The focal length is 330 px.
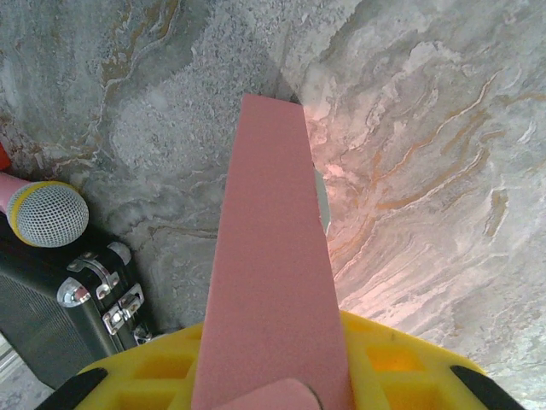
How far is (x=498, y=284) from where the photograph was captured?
0.526ft

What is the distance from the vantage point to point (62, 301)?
239mm

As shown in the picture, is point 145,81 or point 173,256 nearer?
point 145,81

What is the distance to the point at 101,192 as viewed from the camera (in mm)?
262

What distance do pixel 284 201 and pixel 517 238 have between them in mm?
116

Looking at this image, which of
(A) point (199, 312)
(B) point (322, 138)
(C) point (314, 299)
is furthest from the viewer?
(A) point (199, 312)

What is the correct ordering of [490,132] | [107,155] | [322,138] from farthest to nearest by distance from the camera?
[107,155], [322,138], [490,132]

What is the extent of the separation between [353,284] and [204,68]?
0.15m

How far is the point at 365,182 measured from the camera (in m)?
0.16

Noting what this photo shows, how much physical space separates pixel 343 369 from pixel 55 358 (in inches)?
15.79

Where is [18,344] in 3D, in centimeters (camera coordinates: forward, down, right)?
(39.1, 16.5, -30.3)

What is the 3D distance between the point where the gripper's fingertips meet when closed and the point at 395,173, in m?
0.09

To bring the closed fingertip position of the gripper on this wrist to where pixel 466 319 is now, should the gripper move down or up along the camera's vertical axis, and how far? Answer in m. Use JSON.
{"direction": "down", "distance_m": 0.026}

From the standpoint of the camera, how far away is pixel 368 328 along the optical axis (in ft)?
0.26

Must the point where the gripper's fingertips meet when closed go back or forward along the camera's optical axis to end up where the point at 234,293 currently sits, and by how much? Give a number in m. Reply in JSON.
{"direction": "back", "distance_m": 0.022}

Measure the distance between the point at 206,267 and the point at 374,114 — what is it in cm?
17.3

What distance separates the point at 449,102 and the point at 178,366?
5.02 inches

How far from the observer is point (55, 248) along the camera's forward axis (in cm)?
26.5

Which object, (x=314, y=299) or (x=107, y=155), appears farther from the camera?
(x=107, y=155)

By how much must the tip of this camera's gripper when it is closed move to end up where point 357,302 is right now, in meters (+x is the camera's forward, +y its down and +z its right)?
(0.115, 0.026, 0.051)

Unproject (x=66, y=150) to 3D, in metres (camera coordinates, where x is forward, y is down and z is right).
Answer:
(0.250, -0.041, -0.157)

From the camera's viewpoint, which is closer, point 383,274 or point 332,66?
point 332,66

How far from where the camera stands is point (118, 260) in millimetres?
269

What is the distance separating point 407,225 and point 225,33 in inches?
4.88

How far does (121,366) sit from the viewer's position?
0.07 meters

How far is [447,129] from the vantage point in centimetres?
13.2

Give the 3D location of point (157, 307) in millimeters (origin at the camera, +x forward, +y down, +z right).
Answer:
(331, 101, -117)
